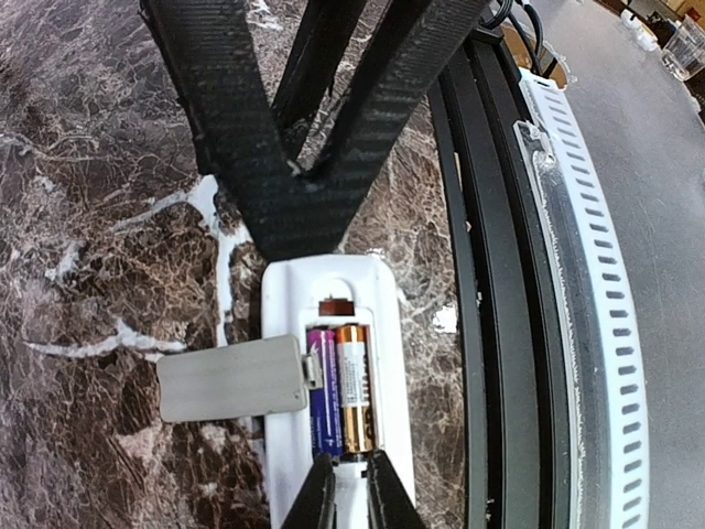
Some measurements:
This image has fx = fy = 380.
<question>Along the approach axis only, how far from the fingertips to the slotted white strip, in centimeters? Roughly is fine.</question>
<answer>20 cm.</answer>
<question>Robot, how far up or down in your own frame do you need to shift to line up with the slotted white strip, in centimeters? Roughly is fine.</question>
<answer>Up 10 cm.</answer>
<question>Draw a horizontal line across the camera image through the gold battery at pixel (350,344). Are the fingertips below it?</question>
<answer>Yes.</answer>
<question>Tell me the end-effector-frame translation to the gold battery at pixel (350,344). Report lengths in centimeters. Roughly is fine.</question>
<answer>Left 0 cm, then up 1 cm, then forward 4 cm.</answer>
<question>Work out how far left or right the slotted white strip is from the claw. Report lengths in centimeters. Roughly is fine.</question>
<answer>Right 15 cm.</answer>
